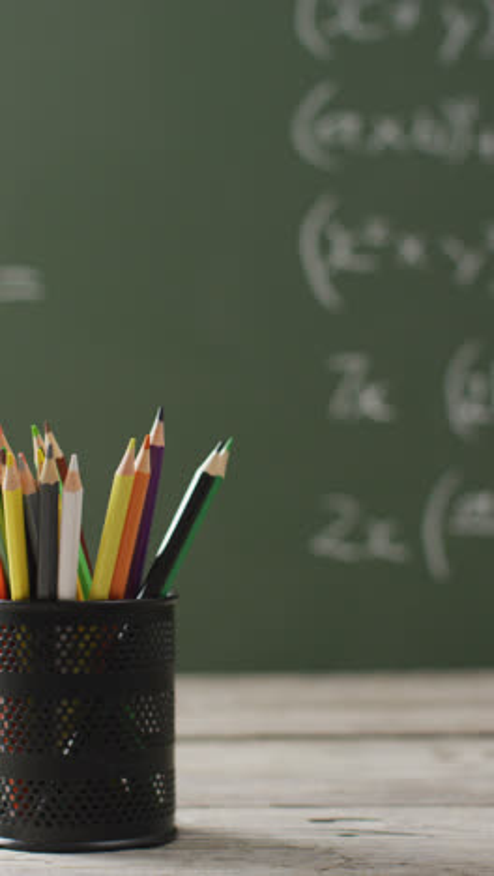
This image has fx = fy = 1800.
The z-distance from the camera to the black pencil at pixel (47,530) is 69cm.
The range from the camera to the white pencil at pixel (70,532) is 69cm.
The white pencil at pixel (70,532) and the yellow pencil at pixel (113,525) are 2cm apart.
